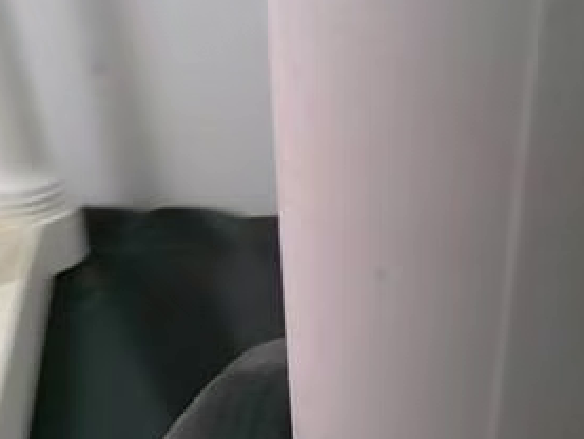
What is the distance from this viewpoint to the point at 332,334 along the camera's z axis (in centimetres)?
5.6

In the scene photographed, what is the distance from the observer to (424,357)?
52 mm

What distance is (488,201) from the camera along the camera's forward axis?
51 millimetres

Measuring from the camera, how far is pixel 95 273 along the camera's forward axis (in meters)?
0.58

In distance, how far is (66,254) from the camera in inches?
21.46

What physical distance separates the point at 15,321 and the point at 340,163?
1.554ft

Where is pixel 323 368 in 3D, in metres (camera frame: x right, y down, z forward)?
(0.002, 0.010, 0.058)

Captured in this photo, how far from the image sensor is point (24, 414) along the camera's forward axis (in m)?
0.44

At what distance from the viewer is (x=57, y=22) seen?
0.54 metres

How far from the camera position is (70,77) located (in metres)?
0.55

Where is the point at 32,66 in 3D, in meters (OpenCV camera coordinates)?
(-0.154, -0.091, 0.546)

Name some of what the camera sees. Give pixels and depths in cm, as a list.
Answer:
- leg (551, 212): 5.1 cm

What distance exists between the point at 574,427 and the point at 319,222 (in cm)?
2.1
